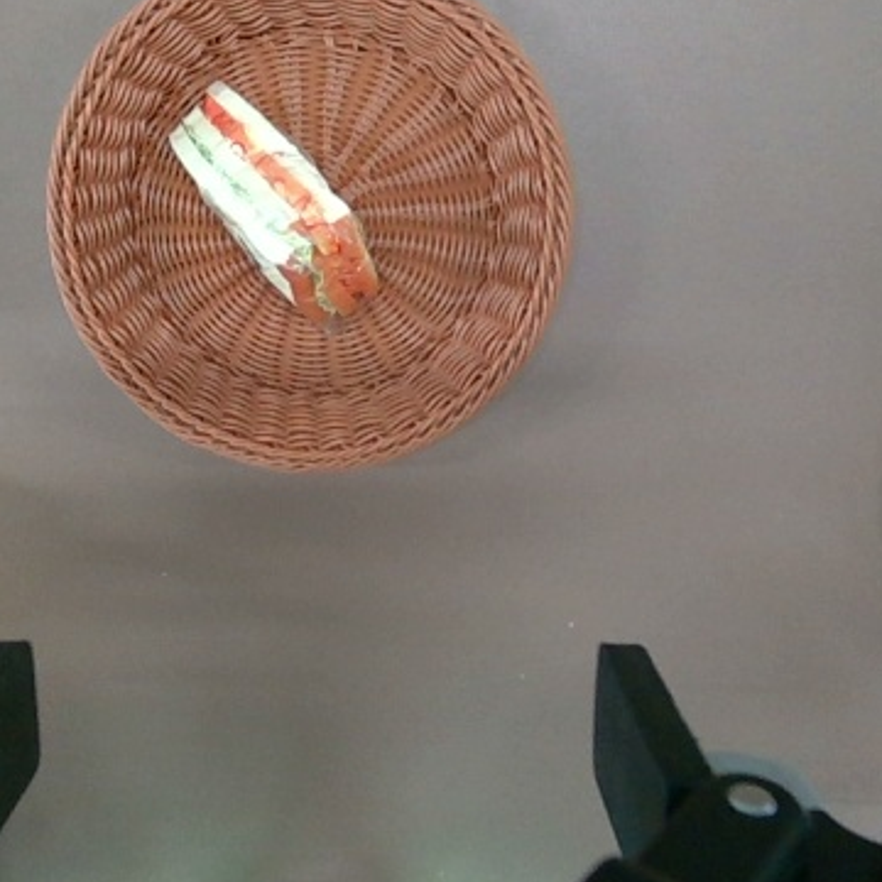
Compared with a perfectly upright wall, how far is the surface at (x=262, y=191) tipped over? Approx. 42°.
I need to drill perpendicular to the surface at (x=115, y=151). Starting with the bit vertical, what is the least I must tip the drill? Approx. 60°.
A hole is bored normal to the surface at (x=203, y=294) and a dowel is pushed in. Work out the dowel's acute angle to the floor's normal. Approx. 3°.
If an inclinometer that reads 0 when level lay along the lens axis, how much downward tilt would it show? Approx. 73°.
